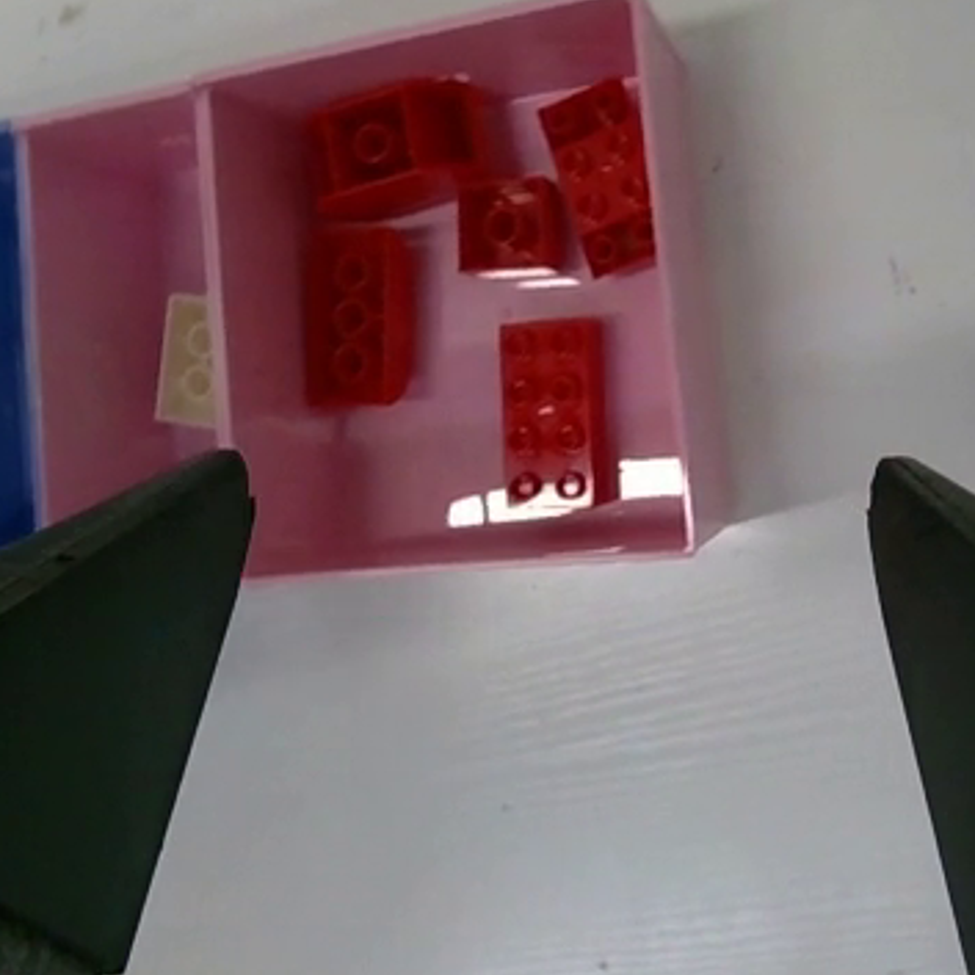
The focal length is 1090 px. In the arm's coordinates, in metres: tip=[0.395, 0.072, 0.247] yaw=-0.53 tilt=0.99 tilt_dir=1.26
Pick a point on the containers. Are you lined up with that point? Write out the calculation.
Containers: pixel (678, 283)
Going straight down, the gripper lands at: (787, 453)
Error right in the picture: about -0.021 m
Error up in the picture: about 0.049 m
Picture right, in the arm's axes = (cos(yaw), sin(yaw)) = (cos(-0.53), sin(-0.53)) = (0.863, -0.506)
Picture up, in the arm's axes = (-sin(yaw), cos(yaw)) = (0.506, 0.863)
Move = error right * picture right + error up * picture up = -0.021 * (0.863, -0.506) + 0.049 * (0.506, 0.863) = (0.007, 0.053) m
Goal = tip + move = (0.395, 0.072) + (0.007, 0.053) = (0.402, 0.125) m
Distance to move = sqrt(0.007^2 + 0.053^2) = 0.053 m
Lined up (within 0.02 m)? 0.053 >= 0.02, so no
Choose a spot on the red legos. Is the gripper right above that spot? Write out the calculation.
Red legos: pixel (551, 412)
Going straight down, the gripper lands at: (787, 453)
Error right in the picture: about -0.074 m
Error up in the picture: about 0.013 m
Picture right, in the arm's axes = (cos(yaw), sin(yaw)) = (cos(-0.53), sin(-0.53)) = (0.863, -0.506)
Picture up, in the arm's axes = (-sin(yaw), cos(yaw)) = (0.506, 0.863)
Move = error right * picture right + error up * picture up = -0.074 * (0.863, -0.506) + 0.013 * (0.506, 0.863) = (-0.057, 0.049) m
Goal = tip + move = (0.395, 0.072) + (-0.057, 0.049) = (0.338, 0.121) m
Distance to move = sqrt((-0.057)^2 + 0.049^2) = 0.075 m
Lined up (within 0.02 m)? 0.075 >= 0.02, so no
